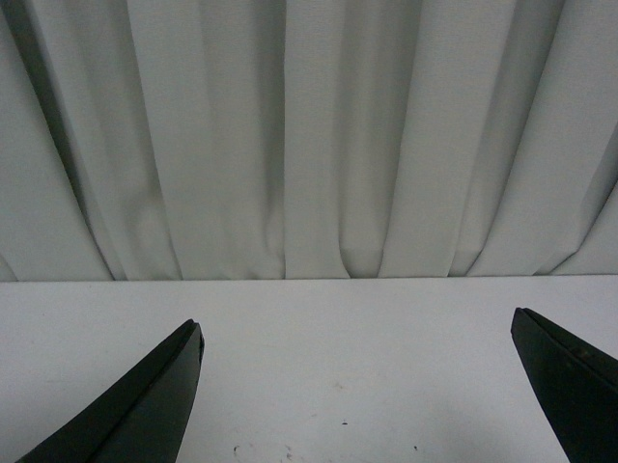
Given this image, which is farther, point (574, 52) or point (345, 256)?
point (345, 256)

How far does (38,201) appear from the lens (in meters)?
0.462

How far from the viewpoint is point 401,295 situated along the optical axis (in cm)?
52.3

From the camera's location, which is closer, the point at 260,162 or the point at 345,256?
the point at 260,162

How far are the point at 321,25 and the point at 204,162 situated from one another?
182mm

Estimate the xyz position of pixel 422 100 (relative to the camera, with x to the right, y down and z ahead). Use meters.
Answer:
(0.112, -0.135, 0.381)

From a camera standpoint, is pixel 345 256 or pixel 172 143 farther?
pixel 345 256

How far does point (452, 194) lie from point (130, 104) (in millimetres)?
367

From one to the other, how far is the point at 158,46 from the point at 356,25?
0.184 meters

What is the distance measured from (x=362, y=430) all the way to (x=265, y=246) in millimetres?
254

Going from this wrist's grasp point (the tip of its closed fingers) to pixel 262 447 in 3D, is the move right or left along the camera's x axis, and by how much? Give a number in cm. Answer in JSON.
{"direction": "left", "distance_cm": 5.0}

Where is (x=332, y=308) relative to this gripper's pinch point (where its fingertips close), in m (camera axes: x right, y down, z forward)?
(0.023, 0.072, 0.404)

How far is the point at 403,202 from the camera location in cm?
45.6

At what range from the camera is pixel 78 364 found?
0.430 metres

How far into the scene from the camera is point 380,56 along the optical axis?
38.0 cm

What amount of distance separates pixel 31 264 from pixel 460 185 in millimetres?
577

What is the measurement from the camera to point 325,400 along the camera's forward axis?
1.266ft

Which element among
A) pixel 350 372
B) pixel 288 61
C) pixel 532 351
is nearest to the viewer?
pixel 532 351

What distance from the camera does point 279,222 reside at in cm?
49.1

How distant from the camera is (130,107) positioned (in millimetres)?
403

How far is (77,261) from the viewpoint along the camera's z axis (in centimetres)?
52.9

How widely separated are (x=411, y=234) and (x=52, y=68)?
430mm

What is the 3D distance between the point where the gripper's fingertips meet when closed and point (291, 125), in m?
0.319

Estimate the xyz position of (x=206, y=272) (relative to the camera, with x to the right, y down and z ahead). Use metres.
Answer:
(-0.145, 0.051, 0.540)

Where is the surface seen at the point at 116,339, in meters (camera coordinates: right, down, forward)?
(-0.233, 0.124, 0.461)

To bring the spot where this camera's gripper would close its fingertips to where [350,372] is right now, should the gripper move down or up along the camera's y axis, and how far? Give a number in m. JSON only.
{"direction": "down", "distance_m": 0.126}

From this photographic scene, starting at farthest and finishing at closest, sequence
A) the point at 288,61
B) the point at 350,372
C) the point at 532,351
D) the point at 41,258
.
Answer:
the point at 41,258 > the point at 350,372 > the point at 288,61 > the point at 532,351
